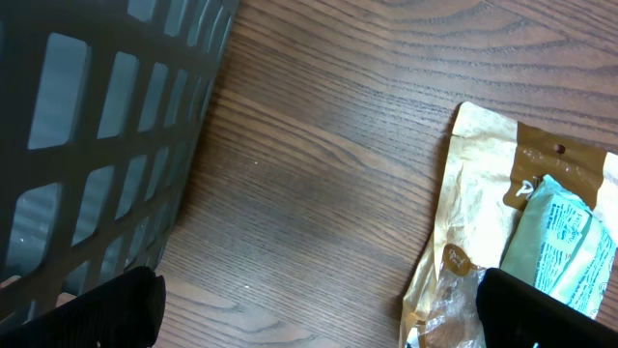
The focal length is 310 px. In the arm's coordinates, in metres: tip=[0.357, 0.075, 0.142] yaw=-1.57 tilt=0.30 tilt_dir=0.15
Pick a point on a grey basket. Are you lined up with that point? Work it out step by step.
Grey basket: at (140, 57)
Going straight down, the gripper lands at: (317, 186)
Gap right in the image ~ -0.067 m
Gap up in the image ~ 0.073 m
Image right, in the arm's axes = (cos(yaw), sin(yaw)) = (cos(-1.57), sin(-1.57)) = (0.001, -1.000)
Image up, in the arm's axes = (-sin(yaw), cos(yaw)) = (1.000, 0.001)
Move = gap right * image right + gap up * image up = -0.067 * (0.001, -1.000) + 0.073 * (1.000, 0.001) = (0.073, 0.067) m
Goal = tip + move = (0.357, 0.075) + (0.073, 0.067) = (0.430, 0.142) m
Length of the move = sqrt(0.073**2 + 0.067**2) = 0.099 m
Lined up (within 0.02 m)? 0.099 >= 0.02, so no
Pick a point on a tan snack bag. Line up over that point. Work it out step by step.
Tan snack bag: at (503, 153)
Going straight down, the gripper lands at: (317, 186)
Gap right in the image ~ 0.129 m
Gap up in the image ~ 0.030 m
Image right, in the arm's axes = (cos(yaw), sin(yaw)) = (cos(-1.57), sin(-1.57)) = (0.001, -1.000)
Image up, in the arm's axes = (-sin(yaw), cos(yaw)) = (1.000, 0.001)
Move = gap right * image right + gap up * image up = 0.129 * (0.001, -1.000) + 0.030 * (1.000, 0.001) = (0.030, -0.129) m
Goal = tip + move = (0.357, 0.075) + (0.030, -0.129) = (0.387, -0.054) m
Length of the move = sqrt(0.030**2 + (-0.129)**2) = 0.132 m
Lined up already (within 0.02 m)? 0.132 >= 0.02, so no
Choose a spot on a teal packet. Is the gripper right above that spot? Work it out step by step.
Teal packet: at (561, 251)
Going straight down, the gripper lands at: (317, 186)
Gap right in the image ~ 0.154 m
Gap up in the image ~ -0.028 m
Image right, in the arm's axes = (cos(yaw), sin(yaw)) = (cos(-1.57), sin(-1.57)) = (0.001, -1.000)
Image up, in the arm's axes = (-sin(yaw), cos(yaw)) = (1.000, 0.001)
Move = gap right * image right + gap up * image up = 0.154 * (0.001, -1.000) + (-0.028) * (1.000, 0.001) = (-0.028, -0.154) m
Goal = tip + move = (0.357, 0.075) + (-0.028, -0.154) = (0.329, -0.079) m
Length of the move = sqrt((-0.028)**2 + (-0.154)**2) = 0.157 m
Lined up (within 0.02 m)? 0.157 >= 0.02, so no
